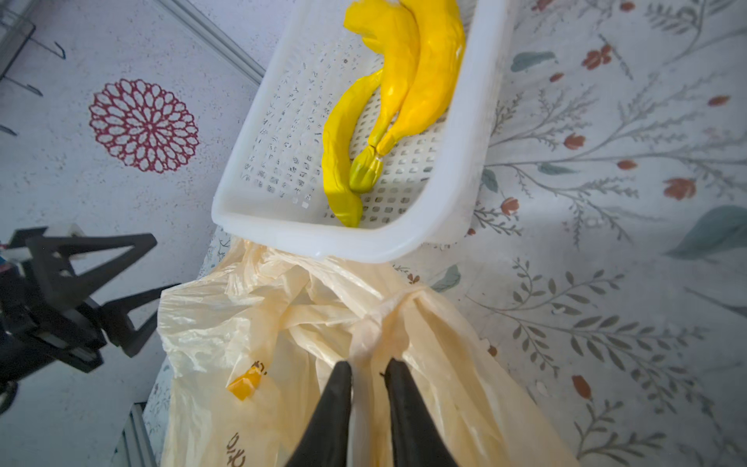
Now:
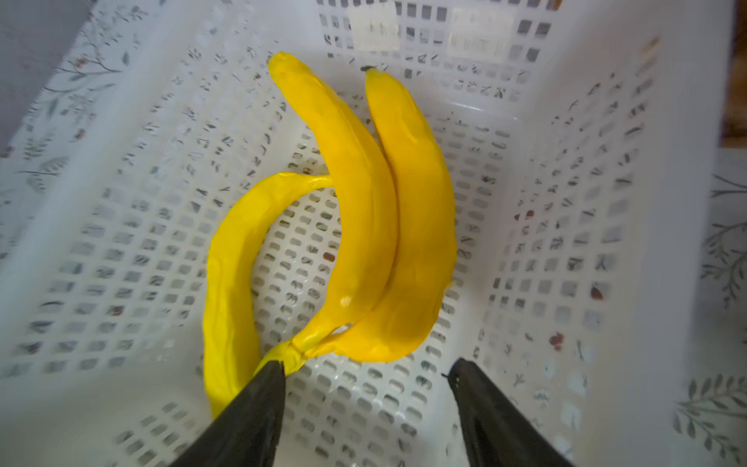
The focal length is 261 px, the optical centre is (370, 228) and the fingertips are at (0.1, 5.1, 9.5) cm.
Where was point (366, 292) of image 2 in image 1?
[401, 72]
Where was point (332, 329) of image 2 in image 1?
[389, 120]
